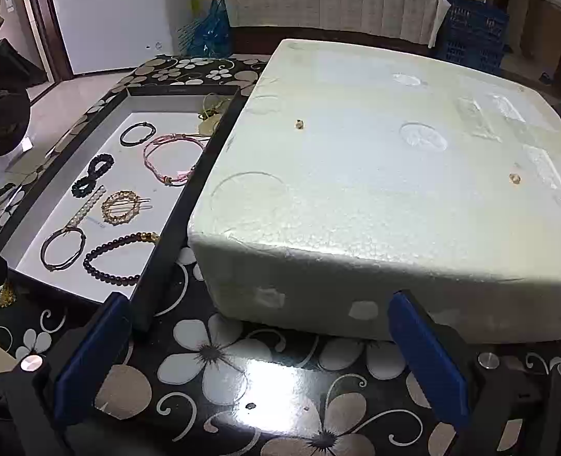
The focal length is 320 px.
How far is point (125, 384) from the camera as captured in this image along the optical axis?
0.577 ft

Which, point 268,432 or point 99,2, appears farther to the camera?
point 99,2

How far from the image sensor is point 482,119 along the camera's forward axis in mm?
210

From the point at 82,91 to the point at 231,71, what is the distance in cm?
153.8

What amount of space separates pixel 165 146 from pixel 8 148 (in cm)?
131.9

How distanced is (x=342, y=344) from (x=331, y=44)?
0.975 ft

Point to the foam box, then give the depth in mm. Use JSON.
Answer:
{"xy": [391, 190], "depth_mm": 158}

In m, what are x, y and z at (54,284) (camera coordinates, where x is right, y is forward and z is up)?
(-0.190, 0.217, -0.051)

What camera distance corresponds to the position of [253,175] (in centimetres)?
16.6

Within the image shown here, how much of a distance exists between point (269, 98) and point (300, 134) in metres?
0.053

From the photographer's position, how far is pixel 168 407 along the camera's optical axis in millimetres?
170

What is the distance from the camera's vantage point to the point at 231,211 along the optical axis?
0.151 meters

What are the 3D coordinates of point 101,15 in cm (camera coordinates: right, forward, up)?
(-98.0, 126.2, 117.2)

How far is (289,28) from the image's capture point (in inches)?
57.71

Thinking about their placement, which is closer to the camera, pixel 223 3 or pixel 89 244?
pixel 89 244

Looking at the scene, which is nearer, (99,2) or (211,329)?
(211,329)

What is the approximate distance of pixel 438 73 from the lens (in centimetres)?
26.7

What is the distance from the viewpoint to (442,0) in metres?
1.116
